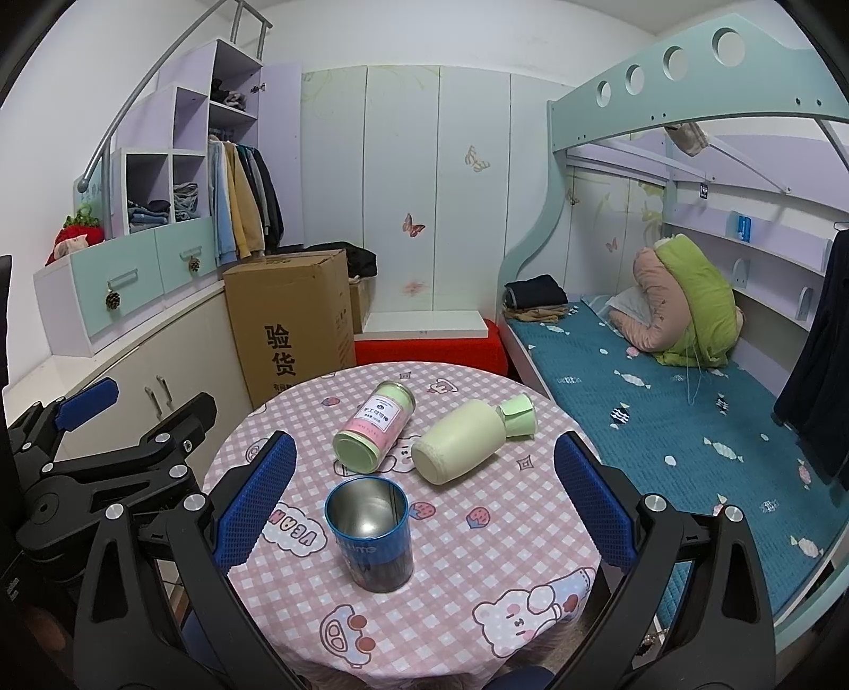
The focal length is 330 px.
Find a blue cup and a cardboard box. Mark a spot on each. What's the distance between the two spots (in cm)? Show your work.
Blue cup: pixel (366, 511), depth ≈ 24.7 cm
Cardboard box: pixel (364, 305), depth ≈ 174.5 cm
Gap across the image ≈ 44.6 cm
Depth gap = 174.5 - 24.7 = 149.8 cm
Total distance = √(gap across the image² + depth gap²) = √(44.6² + 149.8²) = 156.3 cm
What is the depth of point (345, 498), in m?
0.25
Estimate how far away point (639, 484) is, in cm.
65.9
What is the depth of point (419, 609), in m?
0.24
